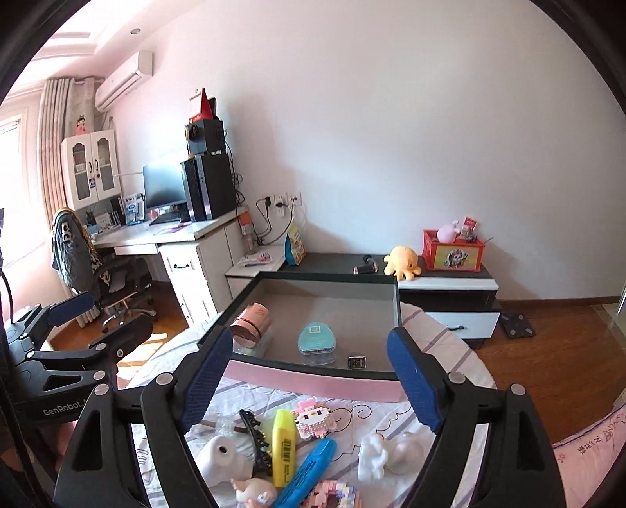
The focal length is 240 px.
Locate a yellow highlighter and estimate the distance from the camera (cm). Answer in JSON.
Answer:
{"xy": [283, 446], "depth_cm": 20.4}

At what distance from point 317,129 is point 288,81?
0.365m

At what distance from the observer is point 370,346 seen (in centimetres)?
34.5

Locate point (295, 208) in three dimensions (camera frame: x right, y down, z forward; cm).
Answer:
(-7.4, -35.6, 141.6)

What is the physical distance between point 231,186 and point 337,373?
1359mm

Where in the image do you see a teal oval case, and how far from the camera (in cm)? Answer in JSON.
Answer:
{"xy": [316, 339], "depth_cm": 32.5}

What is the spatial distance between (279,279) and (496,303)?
3.847 ft

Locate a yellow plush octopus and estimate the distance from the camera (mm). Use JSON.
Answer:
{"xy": [403, 262], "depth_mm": 1090}

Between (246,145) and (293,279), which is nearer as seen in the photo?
(293,279)

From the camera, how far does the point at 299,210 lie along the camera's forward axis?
4.651 feet

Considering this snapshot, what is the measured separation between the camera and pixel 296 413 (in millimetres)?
245

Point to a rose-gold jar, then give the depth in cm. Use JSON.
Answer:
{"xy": [250, 322], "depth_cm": 31.7}

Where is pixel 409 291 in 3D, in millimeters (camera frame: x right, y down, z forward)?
(473, 111, 1054)

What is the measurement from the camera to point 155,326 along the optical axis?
1553mm

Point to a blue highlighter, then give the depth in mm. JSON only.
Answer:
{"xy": [308, 471], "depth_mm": 171}

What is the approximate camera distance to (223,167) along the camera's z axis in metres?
1.253

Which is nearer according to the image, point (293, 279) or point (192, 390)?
point (192, 390)

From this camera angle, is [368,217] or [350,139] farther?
[368,217]

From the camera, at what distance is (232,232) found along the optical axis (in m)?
1.345

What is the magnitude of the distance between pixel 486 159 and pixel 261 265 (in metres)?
1.431

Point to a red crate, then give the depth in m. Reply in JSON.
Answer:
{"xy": [451, 250], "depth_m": 1.079}

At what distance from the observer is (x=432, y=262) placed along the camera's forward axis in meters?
1.136

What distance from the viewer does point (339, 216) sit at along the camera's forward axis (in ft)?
4.499
